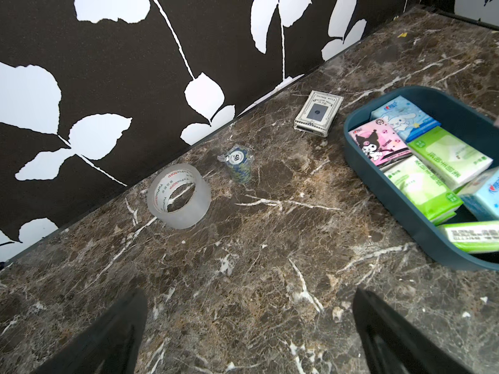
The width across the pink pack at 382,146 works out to seven centimetres.
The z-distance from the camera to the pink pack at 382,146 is twenty-nine centimetres.
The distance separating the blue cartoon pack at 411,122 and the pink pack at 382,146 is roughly six centimetres.
